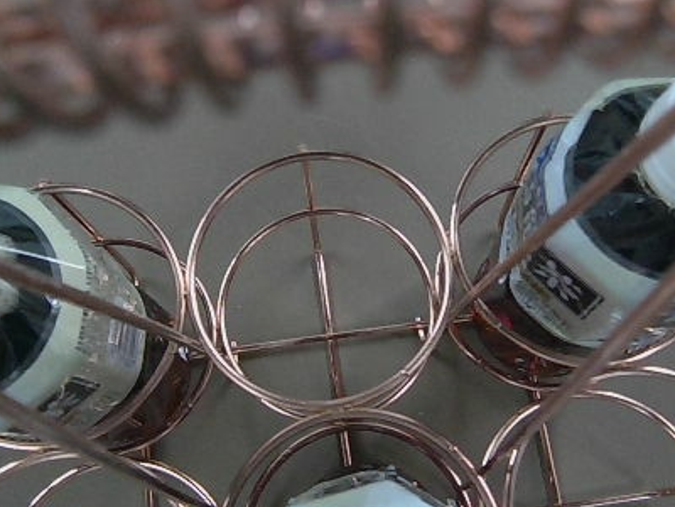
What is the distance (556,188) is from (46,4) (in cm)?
14.1

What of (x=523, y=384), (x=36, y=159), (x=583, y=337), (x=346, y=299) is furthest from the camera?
(x=36, y=159)

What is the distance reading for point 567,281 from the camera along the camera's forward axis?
215mm

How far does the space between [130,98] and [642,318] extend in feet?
0.288

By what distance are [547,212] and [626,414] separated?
7.28 inches

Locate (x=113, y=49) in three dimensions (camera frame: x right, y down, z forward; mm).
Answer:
(-28, -26, 100)

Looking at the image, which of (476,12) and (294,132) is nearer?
(476,12)

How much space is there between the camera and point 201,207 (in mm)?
387

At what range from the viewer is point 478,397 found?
357 mm

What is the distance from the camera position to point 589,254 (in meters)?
0.198

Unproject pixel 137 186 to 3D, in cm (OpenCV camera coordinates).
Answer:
(-9.9, -3.3, 39.1)

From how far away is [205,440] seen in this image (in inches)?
13.84

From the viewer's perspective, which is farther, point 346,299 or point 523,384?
point 346,299

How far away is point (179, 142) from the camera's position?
1.307 feet

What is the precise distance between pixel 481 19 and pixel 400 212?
10.96 inches

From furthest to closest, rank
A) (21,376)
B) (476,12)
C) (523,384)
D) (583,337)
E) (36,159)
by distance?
(36,159) → (523,384) → (583,337) → (21,376) → (476,12)

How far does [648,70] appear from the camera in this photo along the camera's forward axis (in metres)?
0.405

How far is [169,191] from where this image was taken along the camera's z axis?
1.279 ft

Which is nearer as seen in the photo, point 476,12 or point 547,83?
point 476,12

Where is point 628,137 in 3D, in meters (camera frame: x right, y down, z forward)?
(0.076, -0.030, 0.204)

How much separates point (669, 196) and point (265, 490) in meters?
0.229

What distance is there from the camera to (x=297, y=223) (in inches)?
15.13

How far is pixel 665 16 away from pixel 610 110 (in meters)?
0.109
